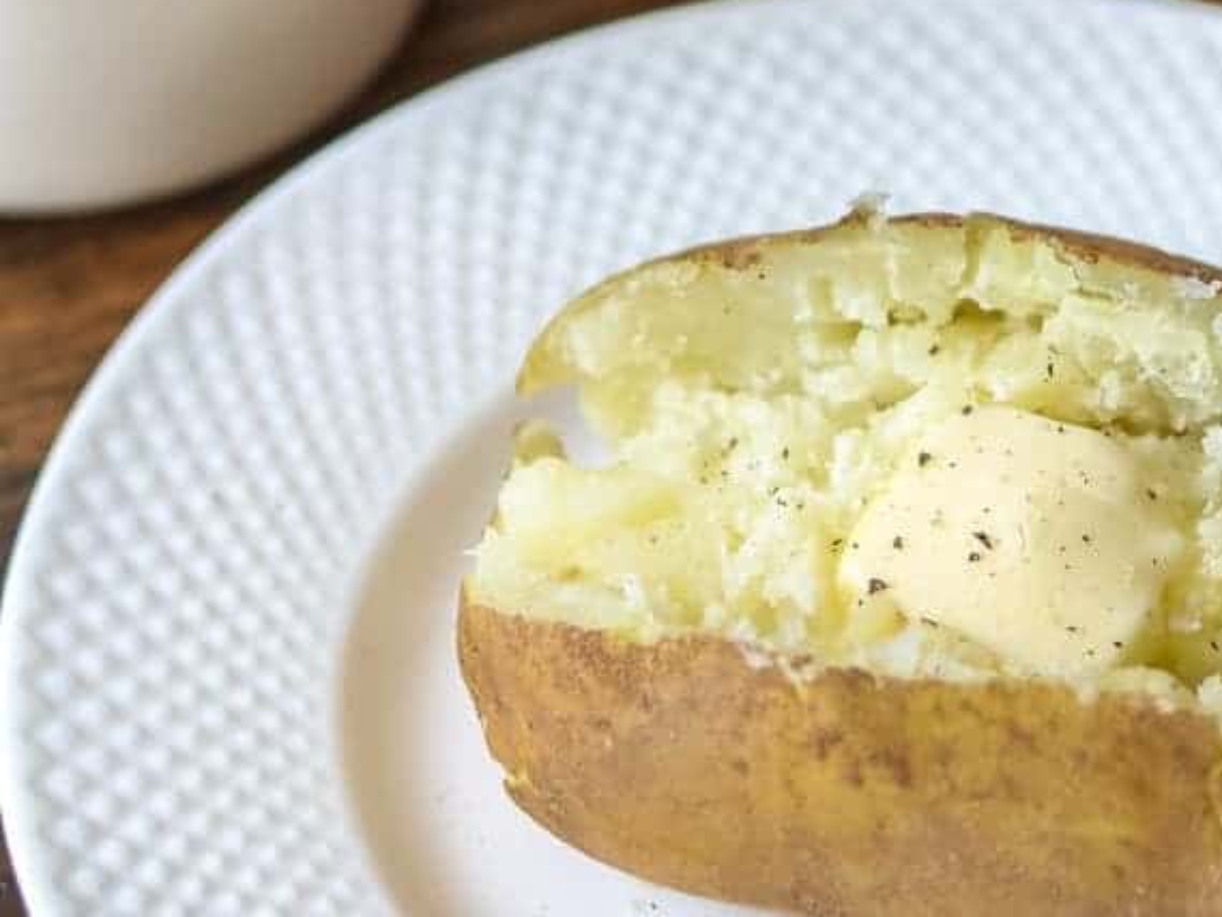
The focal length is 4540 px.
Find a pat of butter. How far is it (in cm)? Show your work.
Position in the image: (1019, 540)
Edges: (866, 507), (1165, 572)
Apparent span = √((1165 − 866)² + (572 − 507)²) = 306 px
Real span ≈ 3.3 cm
Depth = focal length × real span ÷ apparent span = 4540 × 3.3 ÷ 306 = 49.0 cm
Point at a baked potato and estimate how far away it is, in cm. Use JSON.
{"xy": [999, 589], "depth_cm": 48.2}
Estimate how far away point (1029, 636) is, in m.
0.48
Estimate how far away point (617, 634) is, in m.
0.48
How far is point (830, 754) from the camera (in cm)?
47.4
